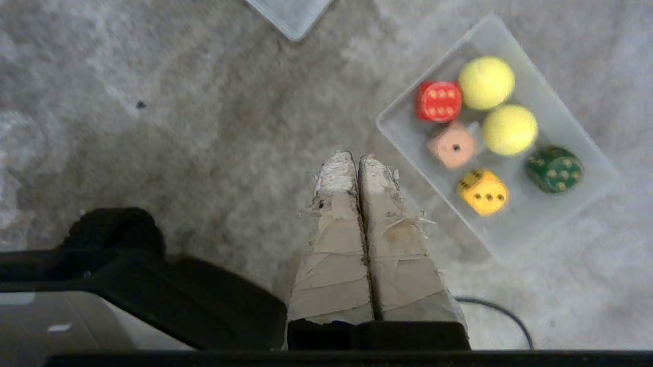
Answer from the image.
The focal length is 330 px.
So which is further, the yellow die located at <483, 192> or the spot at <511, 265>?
spot at <511, 265>

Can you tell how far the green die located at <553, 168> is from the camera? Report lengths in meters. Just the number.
0.416

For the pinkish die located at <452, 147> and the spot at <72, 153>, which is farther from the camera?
spot at <72, 153>

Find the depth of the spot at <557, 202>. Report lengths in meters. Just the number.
0.439

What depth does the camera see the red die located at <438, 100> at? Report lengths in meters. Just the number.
0.401

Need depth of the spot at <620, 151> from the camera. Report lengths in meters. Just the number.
0.457

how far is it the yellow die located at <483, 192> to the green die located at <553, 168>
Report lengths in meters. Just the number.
0.092

